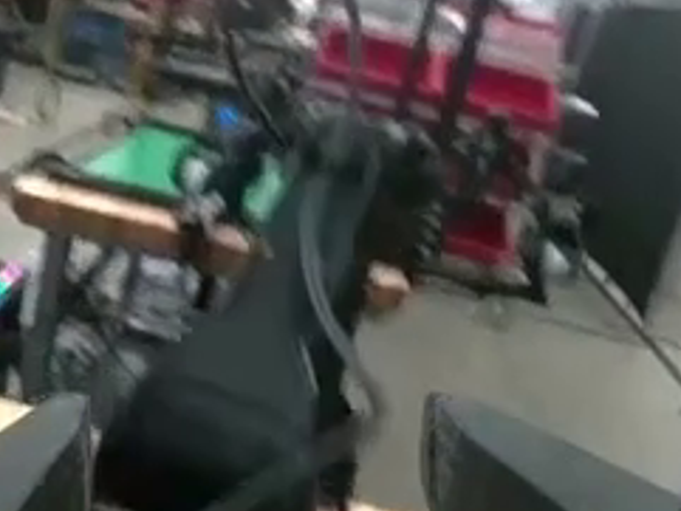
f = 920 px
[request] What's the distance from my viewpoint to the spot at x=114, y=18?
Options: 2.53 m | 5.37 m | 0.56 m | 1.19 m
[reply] 5.37 m
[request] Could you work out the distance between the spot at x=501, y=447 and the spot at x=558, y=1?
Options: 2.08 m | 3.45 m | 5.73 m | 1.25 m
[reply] 5.73 m
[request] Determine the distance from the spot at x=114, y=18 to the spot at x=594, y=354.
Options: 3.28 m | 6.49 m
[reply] 3.28 m
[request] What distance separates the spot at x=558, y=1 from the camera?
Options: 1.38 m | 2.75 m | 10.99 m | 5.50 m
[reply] 5.50 m
